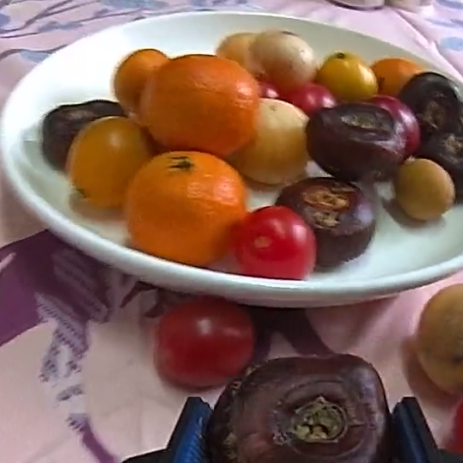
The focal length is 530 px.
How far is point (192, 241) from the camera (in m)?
0.17
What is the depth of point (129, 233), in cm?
17.6
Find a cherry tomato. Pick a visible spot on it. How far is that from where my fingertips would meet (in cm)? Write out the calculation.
Where the fingertips would meet: pixel (299, 420), depth ≈ 13.1 cm
Cherry tomato: pixel (204, 338), depth ≈ 16.0 cm
Forward = object depth - fingertip depth = 16.0 - 13.1 = 2.9 cm
Right of the fingertips ≈ -2.9 cm
Down from the fingertips ≈ -1.8 cm
Distance = sqrt(forward^2 + right^2 + down^2) = sqrt(2.9^2 + (-2.9)^2 + (-1.8)^2) = 4.5 cm
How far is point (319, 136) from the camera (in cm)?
20.6
